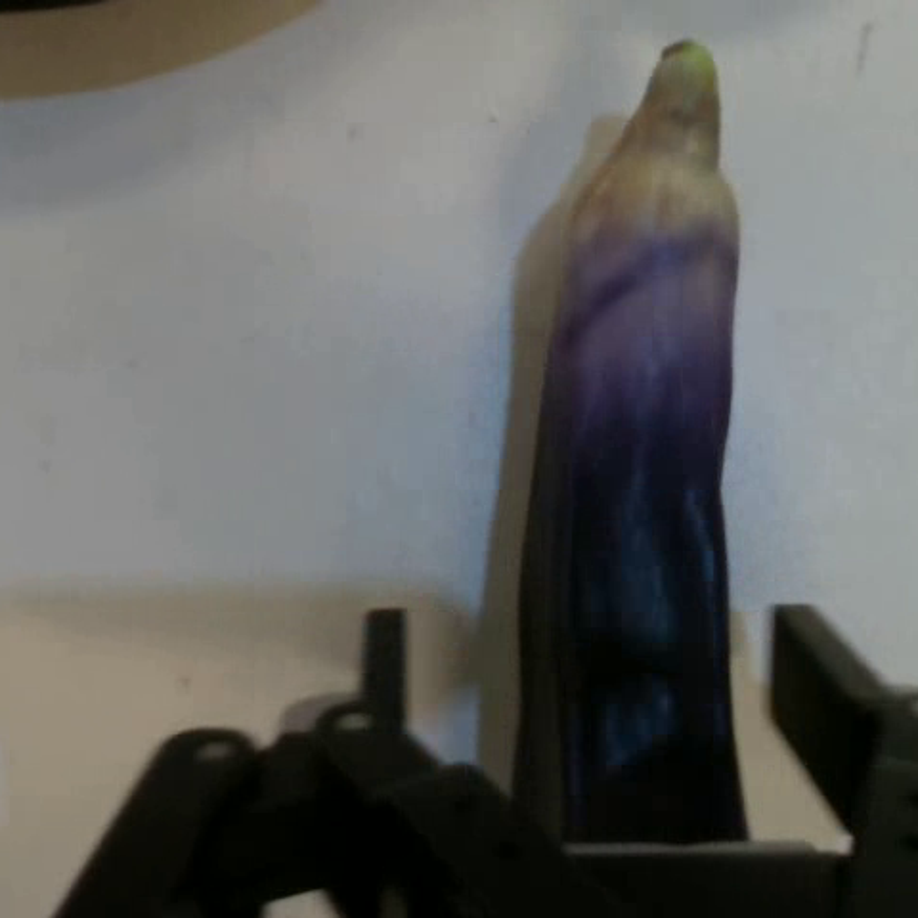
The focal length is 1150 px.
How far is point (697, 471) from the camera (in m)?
0.18
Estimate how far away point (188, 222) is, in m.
0.22
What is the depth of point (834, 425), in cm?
21.9
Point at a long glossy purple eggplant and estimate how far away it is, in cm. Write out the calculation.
Location: (630, 526)
Edges: (538, 444), (726, 442)
Apparent size = sqrt((726 - 538)**2 + (444 - 442)**2) = 188 px
Physical size ~ 3.0 cm
Distance = focal length * physical size / apparent size = 1150 * 3.0 / 188 = 18.4 cm
